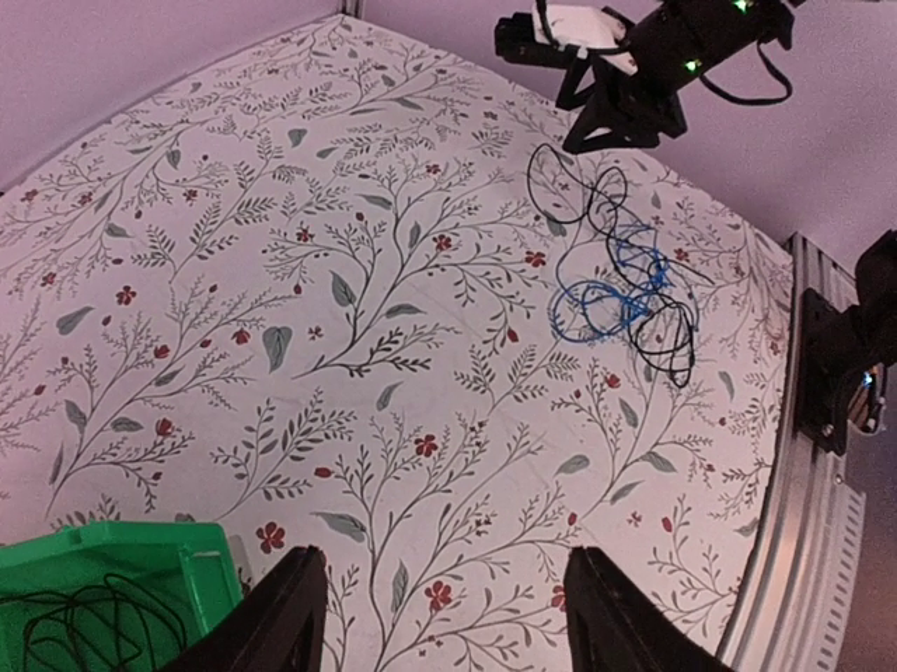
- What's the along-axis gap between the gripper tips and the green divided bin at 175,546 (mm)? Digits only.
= 56
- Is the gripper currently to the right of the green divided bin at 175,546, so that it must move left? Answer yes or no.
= yes
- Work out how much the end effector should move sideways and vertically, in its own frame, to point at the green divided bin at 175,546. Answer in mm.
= left: 122, down: 79
